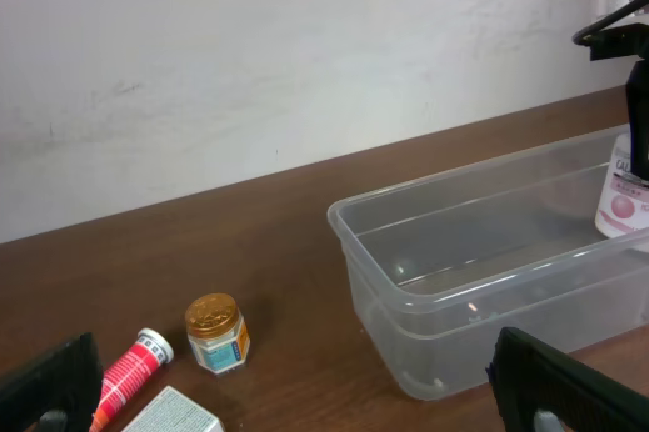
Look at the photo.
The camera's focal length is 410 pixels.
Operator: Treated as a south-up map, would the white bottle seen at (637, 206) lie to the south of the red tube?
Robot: Yes.
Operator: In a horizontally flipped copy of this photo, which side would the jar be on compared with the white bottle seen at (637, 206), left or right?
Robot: Right.
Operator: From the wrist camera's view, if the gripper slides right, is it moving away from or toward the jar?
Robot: Away from.
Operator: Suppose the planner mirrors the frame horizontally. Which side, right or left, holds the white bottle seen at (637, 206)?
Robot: Left.
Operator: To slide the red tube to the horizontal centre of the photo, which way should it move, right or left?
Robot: Right.
